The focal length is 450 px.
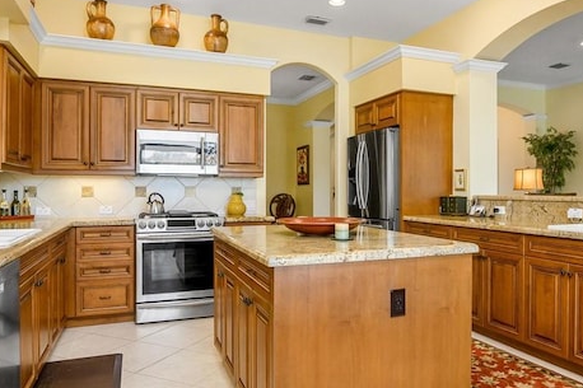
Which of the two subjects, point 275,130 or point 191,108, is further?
point 275,130

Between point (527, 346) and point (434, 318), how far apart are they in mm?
1571

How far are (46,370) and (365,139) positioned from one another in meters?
3.52

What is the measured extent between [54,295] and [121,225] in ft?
3.08

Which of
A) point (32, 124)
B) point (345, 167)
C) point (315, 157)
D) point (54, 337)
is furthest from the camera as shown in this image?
point (315, 157)

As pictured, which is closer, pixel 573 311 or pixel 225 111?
pixel 573 311

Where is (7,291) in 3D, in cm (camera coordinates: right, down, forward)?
(-124, 43, 209)

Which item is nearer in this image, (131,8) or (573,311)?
(573,311)

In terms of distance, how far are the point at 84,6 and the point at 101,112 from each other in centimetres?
110

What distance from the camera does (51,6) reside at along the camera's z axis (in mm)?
4532

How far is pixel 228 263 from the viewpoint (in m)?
2.64

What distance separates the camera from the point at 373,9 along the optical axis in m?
4.57

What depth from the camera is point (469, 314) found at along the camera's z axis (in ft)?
6.82

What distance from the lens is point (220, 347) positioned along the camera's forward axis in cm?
304

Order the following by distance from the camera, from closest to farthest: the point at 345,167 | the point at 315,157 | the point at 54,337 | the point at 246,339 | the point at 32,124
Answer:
the point at 246,339
the point at 54,337
the point at 32,124
the point at 345,167
the point at 315,157

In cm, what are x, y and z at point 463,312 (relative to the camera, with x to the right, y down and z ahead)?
(82, 56, 207)

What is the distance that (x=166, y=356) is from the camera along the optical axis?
3.29 metres

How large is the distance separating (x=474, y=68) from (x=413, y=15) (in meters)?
0.88

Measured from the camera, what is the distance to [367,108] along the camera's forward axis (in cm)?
513

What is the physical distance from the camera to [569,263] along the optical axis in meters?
2.70

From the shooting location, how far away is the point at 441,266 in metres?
2.03

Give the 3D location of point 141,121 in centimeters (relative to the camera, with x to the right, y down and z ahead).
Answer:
(-144, -71, 451)

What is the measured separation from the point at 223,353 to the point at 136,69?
9.64ft
